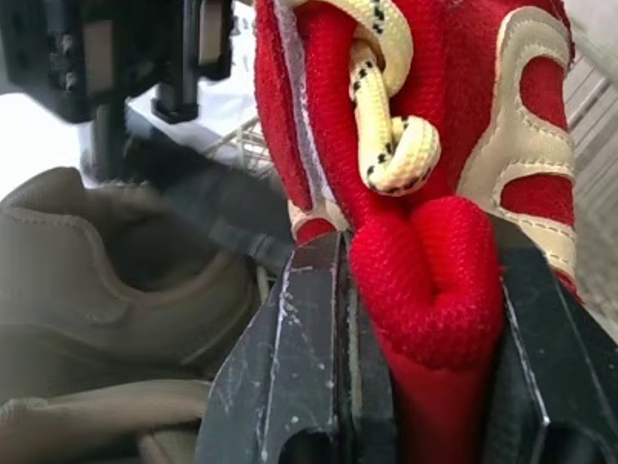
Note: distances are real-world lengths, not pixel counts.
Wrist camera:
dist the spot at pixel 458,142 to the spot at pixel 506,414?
41 mm
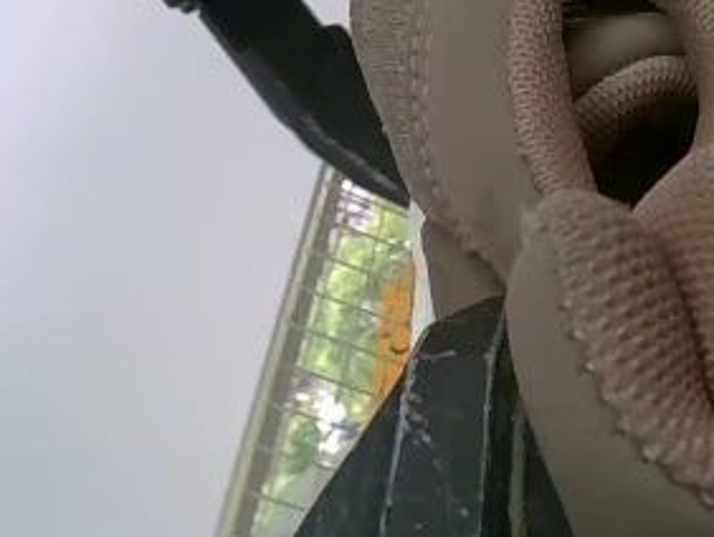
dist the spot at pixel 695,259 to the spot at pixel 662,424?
14 mm
